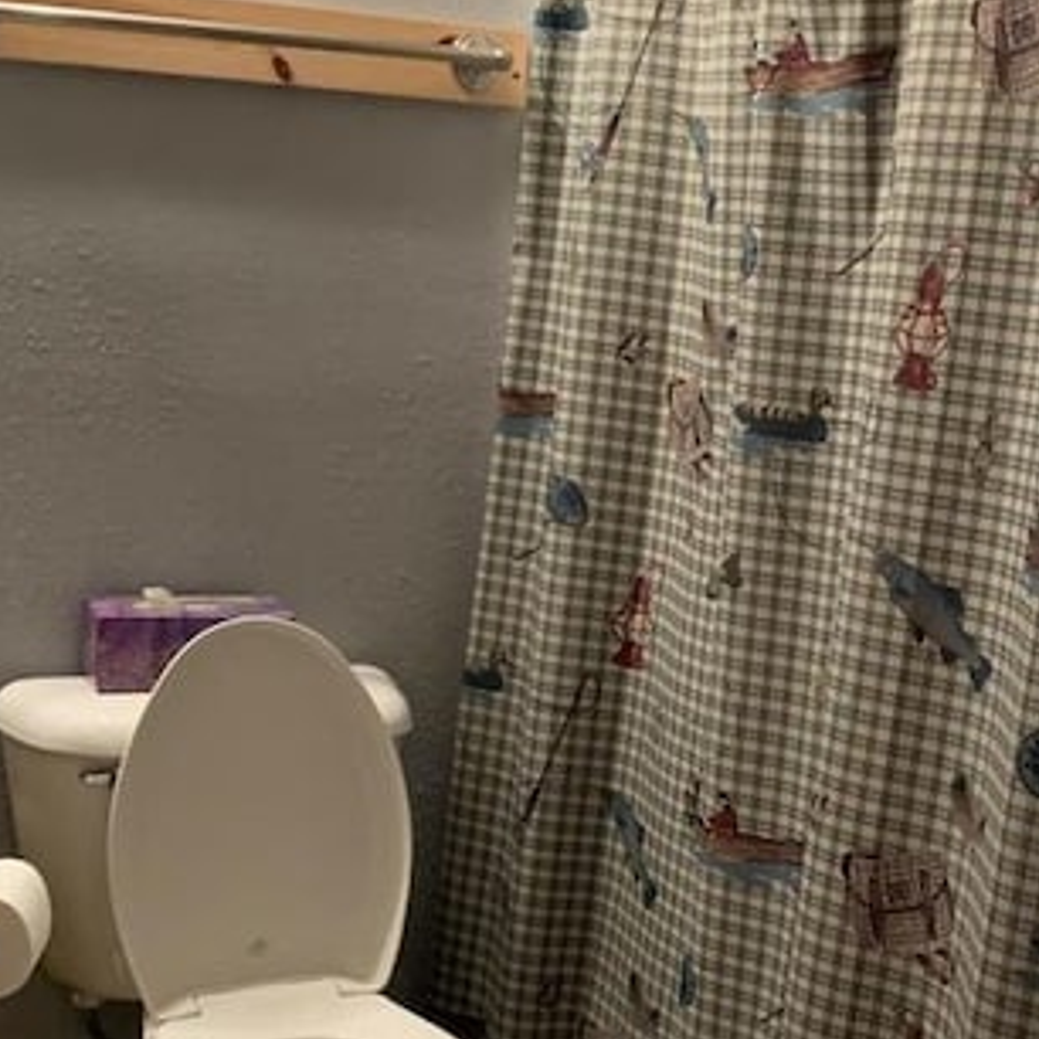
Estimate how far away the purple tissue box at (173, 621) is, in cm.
268.2
